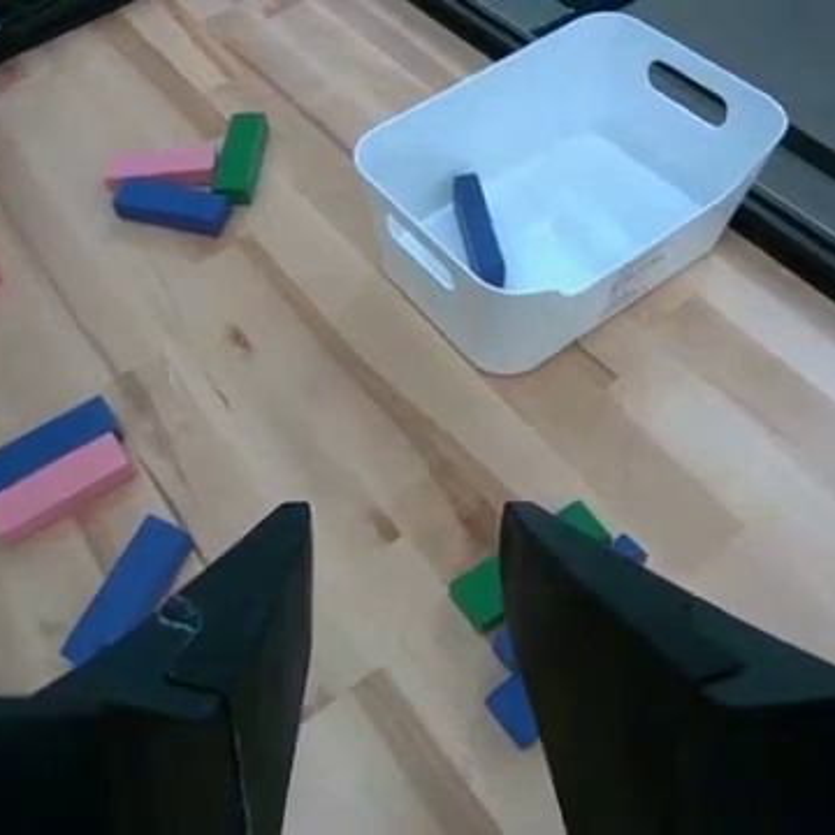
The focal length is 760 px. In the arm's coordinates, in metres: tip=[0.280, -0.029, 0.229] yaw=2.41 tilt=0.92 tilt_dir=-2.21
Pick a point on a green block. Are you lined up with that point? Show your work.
Green block: at (240, 163)
Spot straight below the gripper: (450, 758)
Error right in the image ≈ -0.112 m
Error up in the image ≈ 0.357 m
Image right, in the arm's axes = (cos(yaw), sin(yaw)) = (cos(2.41), sin(2.41)) = (-0.744, 0.668)
Image up, in the arm's axes = (-sin(yaw), cos(yaw)) = (-0.668, -0.744)
Move = error right × image right + error up × image up = -0.112 × (-0.744, 0.668) + 0.357 × (-0.668, -0.744) = (-0.155, -0.340) m
Goal = tip + move = (0.280, -0.029) + (-0.155, -0.340) = (0.125, -0.369) m
Length of the move = √((-0.155)² + (-0.340)²) = 0.374 m
Lined up (within 0.02 m)? 0.374 ≥ 0.02, so no
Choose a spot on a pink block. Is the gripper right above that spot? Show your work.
Pink block: at (93, 472)
Spot straight below the gripper: (450, 758)
Error right in the image ≈ -0.172 m
Error up in the image ≈ 0.135 m
Image right, in the arm's axes = (cos(yaw), sin(yaw)) = (cos(2.41), sin(2.41)) = (-0.744, 0.668)
Image up, in the arm's axes = (-sin(yaw), cos(yaw)) = (-0.668, -0.744)
Move = error right × image right + error up × image up = -0.172 × (-0.744, 0.668) + 0.135 × (-0.668, -0.744) = (0.038, -0.215) m
Goal = tip + move = (0.280, -0.029) + (0.038, -0.215) = (0.318, -0.244) m
Length of the move = √(0.038² + (-0.215)²) = 0.218 m
Lined up (within 0.02 m)? 0.218 ≥ 0.02, so no
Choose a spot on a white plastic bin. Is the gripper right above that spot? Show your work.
White plastic bin: at (615, 175)
Spot straight below the gripper: (450, 758)
Error right in the image ≈ 0.126 m
Error up in the image ≈ 0.332 m
Image right, in the arm's axes = (cos(yaw), sin(yaw)) = (cos(2.41), sin(2.41)) = (-0.744, 0.668)
Image up, in the arm's axes = (-sin(yaw), cos(yaw)) = (-0.668, -0.744)
Move = error right × image right + error up × image up = 0.126 × (-0.744, 0.668) + 0.332 × (-0.668, -0.744) = (-0.316, -0.163) m
Goal = tip + move = (0.280, -0.029) + (-0.316, -0.163) = (-0.036, -0.192) m
Length of the move = √((-0.316)² + (-0.163)²) = 0.356 m
Lined up (within 0.02 m)? 0.356 ≥ 0.02, so no
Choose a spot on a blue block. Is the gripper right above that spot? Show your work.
Blue block: at (89, 420)
Spot straight below the gripper: (450, 758)
Error right in the image ≈ -0.180 m
Error up in the image ≈ 0.166 m
Image right, in the arm's axes = (cos(yaw), sin(yaw)) = (cos(2.41), sin(2.41)) = (-0.744, 0.668)
Image up, in the arm's axes = (-sin(yaw), cos(yaw)) = (-0.668, -0.744)
Move = error right × image right + error up × image up = -0.180 × (-0.744, 0.668) + 0.166 × (-0.668, -0.744) = (0.023, -0.244) m
Goal = tip + move = (0.280, -0.029) + (0.023, -0.244) = (0.303, -0.273) m
Length of the move = √(0.023² + (-0.244)²) = 0.245 m
Lined up (within 0.02 m)? 0.245 ≥ 0.02, so no
